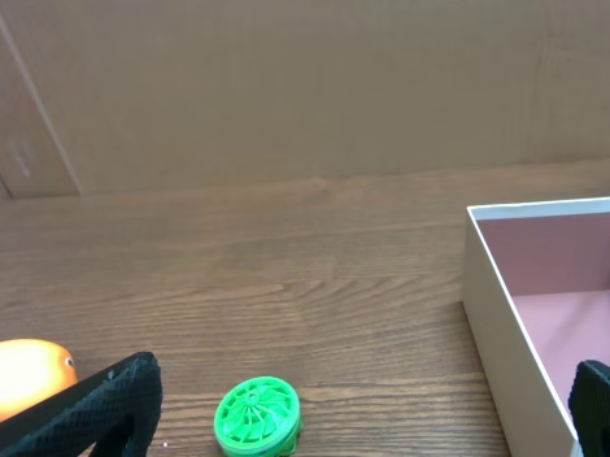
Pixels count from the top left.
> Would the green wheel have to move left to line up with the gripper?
No.
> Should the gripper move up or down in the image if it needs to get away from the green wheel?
Up.
